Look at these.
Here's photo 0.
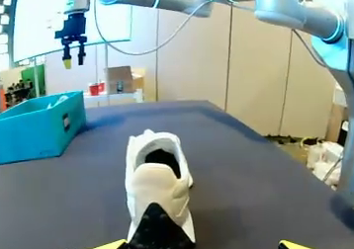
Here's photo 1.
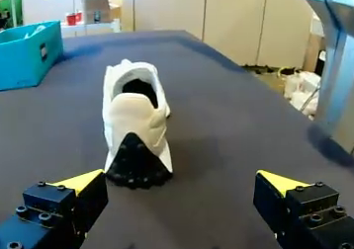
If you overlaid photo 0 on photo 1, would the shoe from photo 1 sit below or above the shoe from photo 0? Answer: above
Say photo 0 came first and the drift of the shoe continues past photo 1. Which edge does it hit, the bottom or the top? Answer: the top
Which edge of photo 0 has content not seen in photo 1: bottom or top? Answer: top
